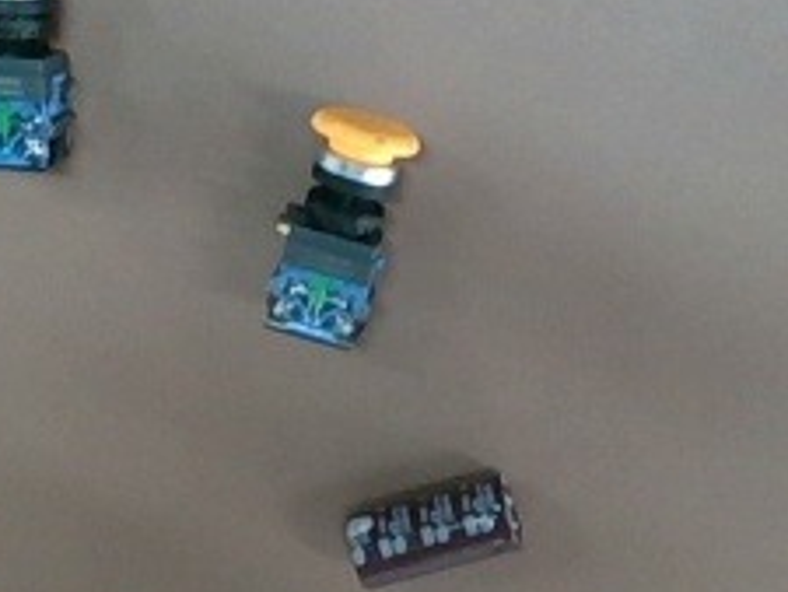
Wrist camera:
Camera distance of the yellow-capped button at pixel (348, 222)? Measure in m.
0.473 meters
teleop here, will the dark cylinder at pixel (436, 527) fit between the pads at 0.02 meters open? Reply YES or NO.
NO
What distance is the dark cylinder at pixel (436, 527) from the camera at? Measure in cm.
50.5 centimeters
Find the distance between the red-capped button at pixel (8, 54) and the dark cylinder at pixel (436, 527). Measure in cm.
22.9 centimeters
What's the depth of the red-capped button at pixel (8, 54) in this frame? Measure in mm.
472 millimeters
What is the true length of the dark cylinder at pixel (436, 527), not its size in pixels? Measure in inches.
2.5 inches
